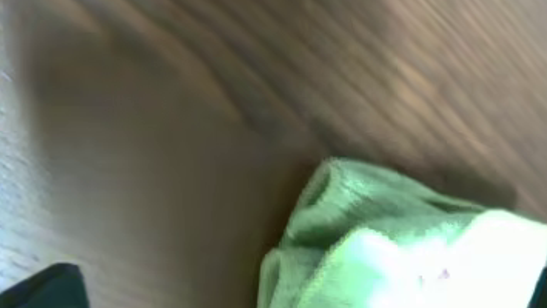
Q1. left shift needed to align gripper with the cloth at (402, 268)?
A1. no

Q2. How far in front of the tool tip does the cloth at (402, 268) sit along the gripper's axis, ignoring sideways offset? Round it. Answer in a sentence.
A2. I'd say 9 centimeters.

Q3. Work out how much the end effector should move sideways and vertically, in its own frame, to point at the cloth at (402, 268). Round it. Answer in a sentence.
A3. It's 4 centimeters right and 8 centimeters down.

